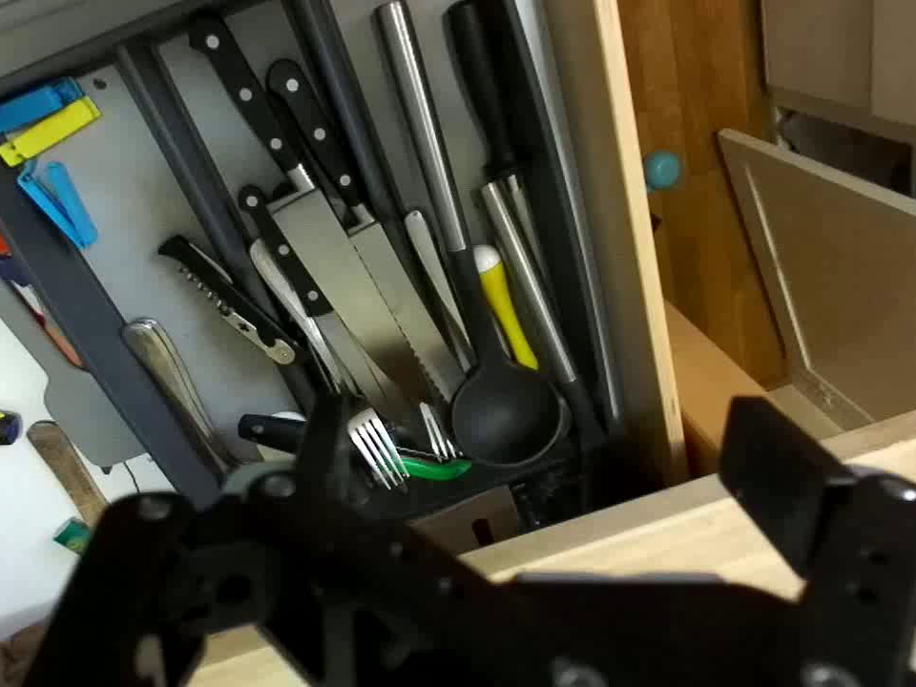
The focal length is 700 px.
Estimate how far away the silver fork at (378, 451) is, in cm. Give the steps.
True size ~ 6.4 cm
Opposite edges: (357, 413), (396, 484)
Size in pixels = sqrt((396 - 357)**2 + (484 - 413)**2) = 81 px
Depth = focal length * true size / size in pixels = 700 * 6.4 / 81 = 55.3 cm
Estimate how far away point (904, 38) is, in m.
0.872
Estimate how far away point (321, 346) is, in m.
0.521
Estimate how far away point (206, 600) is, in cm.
11.3
